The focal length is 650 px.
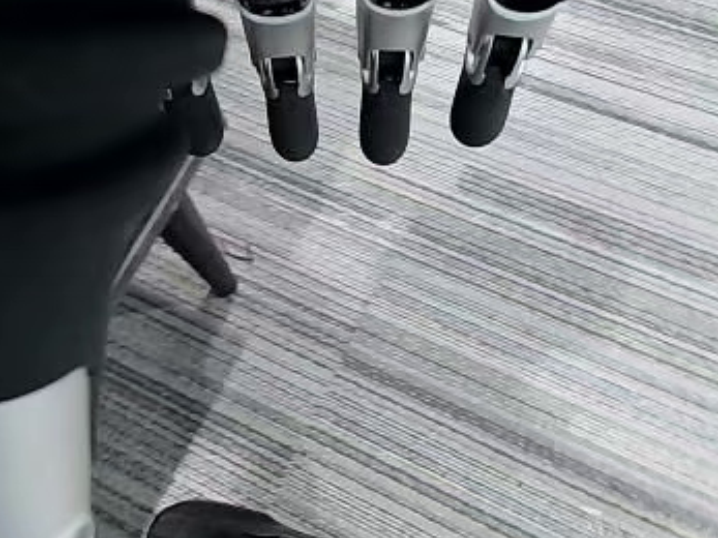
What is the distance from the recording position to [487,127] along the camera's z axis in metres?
0.169

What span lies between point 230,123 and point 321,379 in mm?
290

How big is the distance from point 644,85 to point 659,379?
0.991 feet

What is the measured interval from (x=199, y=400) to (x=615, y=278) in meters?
0.397

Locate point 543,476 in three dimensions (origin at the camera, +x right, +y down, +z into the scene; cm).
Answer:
(15.5, 17.6, 54.6)

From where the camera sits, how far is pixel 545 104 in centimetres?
68.0

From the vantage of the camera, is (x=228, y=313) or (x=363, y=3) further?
(x=228, y=313)

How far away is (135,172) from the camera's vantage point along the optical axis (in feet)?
0.202

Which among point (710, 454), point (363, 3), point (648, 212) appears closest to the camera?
point (363, 3)

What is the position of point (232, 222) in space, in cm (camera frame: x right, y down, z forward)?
(-12.5, -4.6, 64.2)

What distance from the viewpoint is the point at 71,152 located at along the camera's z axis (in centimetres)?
5.5

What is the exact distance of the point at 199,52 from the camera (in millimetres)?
62

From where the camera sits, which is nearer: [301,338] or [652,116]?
[301,338]

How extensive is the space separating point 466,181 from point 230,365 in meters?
0.291

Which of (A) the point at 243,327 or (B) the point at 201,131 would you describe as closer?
(B) the point at 201,131

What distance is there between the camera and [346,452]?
0.556m

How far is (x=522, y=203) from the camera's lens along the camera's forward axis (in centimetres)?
64.1

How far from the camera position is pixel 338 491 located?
54.4 cm

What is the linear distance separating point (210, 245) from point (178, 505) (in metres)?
0.220

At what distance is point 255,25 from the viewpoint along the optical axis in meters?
0.136

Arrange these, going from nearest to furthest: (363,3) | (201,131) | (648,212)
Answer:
(363,3) < (201,131) < (648,212)

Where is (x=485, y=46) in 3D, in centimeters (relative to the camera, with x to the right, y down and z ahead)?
(2.6, -4.5, 13.7)

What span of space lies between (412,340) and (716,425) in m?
0.264
